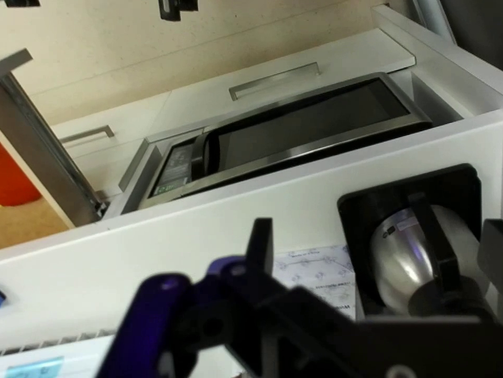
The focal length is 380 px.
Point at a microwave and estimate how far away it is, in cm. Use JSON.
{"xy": [354, 113], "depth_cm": 76.8}
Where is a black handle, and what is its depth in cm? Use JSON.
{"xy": [206, 155], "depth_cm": 77.9}
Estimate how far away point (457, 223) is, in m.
0.580
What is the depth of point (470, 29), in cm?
103.5
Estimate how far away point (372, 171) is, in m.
0.575
